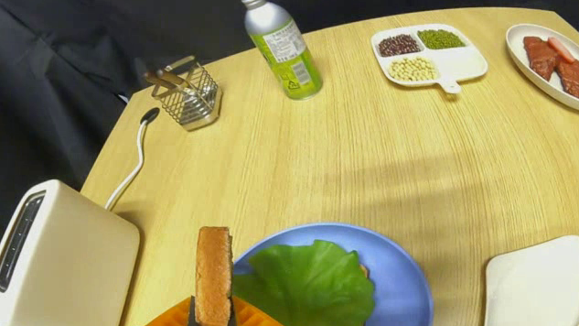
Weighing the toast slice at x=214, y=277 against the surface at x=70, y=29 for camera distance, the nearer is the toast slice at x=214, y=277.
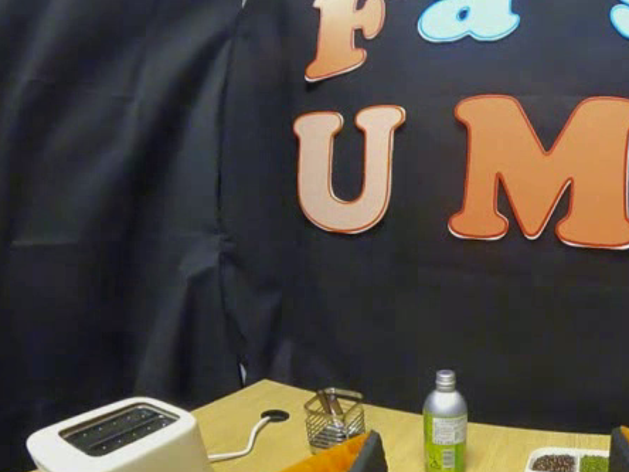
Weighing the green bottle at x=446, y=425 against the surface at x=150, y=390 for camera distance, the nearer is the green bottle at x=446, y=425.
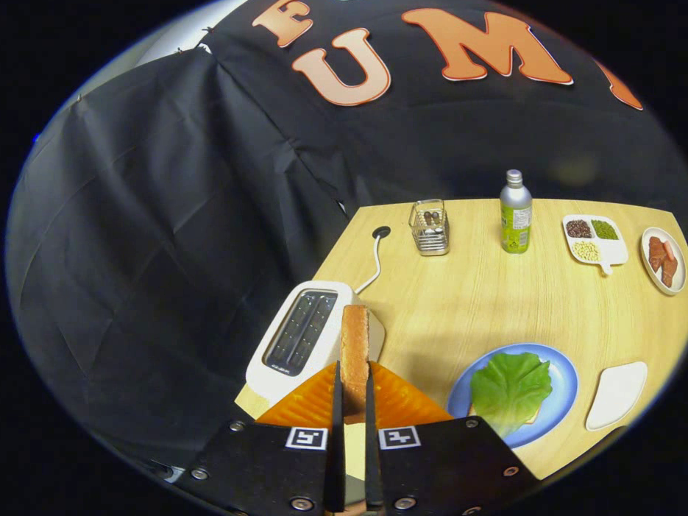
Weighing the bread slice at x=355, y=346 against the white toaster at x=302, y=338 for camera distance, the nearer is the bread slice.
